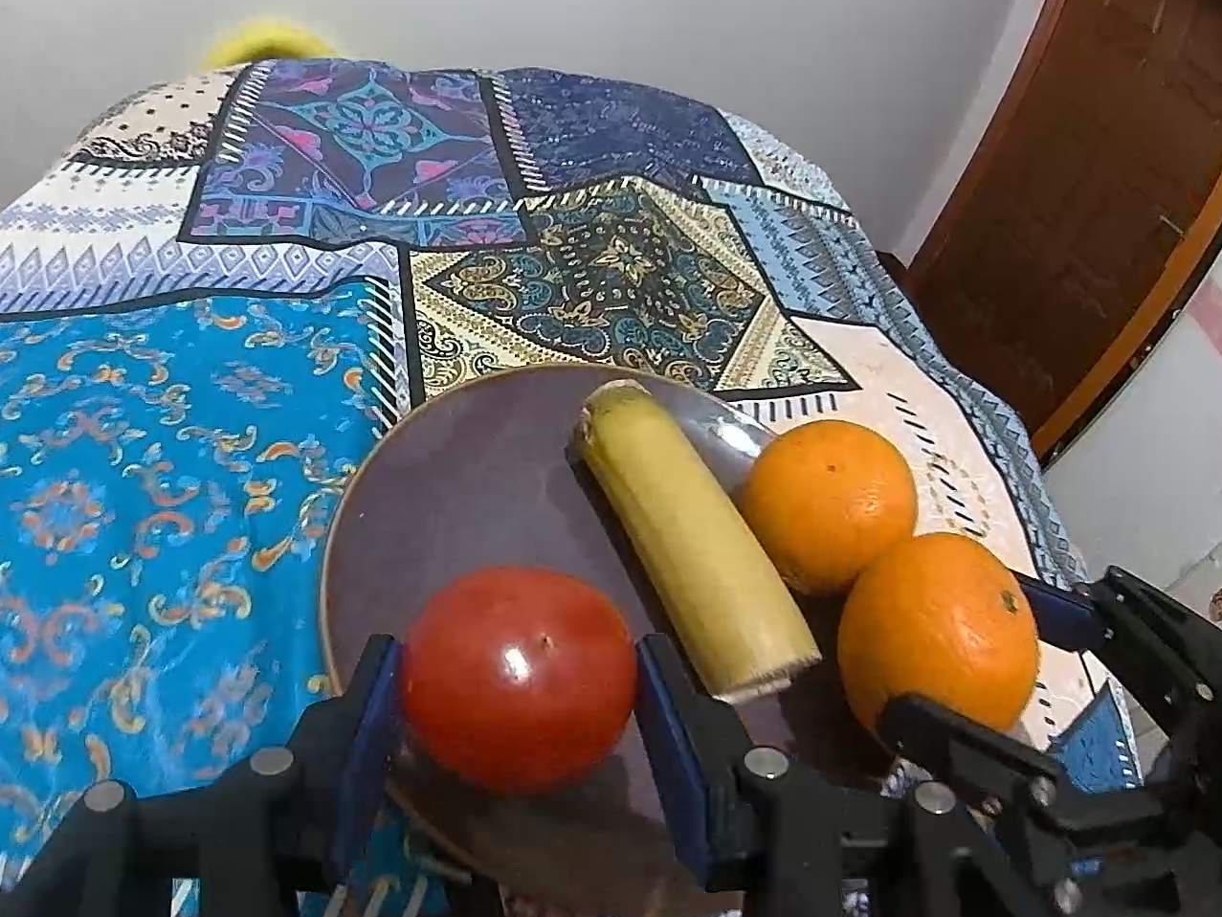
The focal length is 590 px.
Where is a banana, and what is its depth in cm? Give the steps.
Location: (689, 544)
Edges: (640, 565), (739, 511)
Size in pixels = sqrt((739 - 640)^2 + (565 - 511)^2) = 113 px
Physical size: about 3.4 cm
Depth = focal length * physical size / size in pixels = 590 * 3.4 / 113 = 17.8 cm
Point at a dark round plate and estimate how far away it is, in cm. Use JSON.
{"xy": [445, 496], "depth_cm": 18.6}
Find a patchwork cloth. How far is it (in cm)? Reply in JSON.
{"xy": [91, 477], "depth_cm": 16.3}
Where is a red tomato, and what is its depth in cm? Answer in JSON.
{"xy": [519, 678], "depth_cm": 9.8}
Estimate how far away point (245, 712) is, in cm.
13.8
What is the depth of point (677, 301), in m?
0.302
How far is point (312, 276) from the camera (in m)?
0.260
